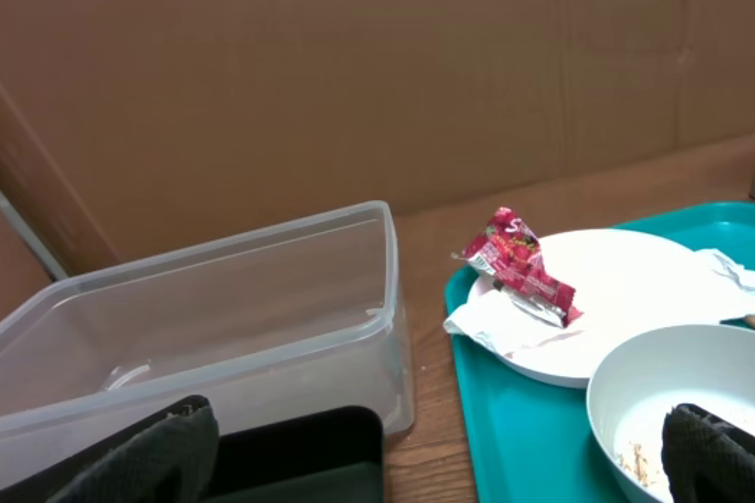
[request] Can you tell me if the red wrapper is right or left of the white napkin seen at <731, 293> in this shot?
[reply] left
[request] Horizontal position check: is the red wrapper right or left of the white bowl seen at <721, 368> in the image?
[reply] left
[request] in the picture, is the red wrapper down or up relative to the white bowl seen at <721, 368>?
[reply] up
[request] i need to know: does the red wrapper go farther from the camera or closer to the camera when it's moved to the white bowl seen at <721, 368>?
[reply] closer
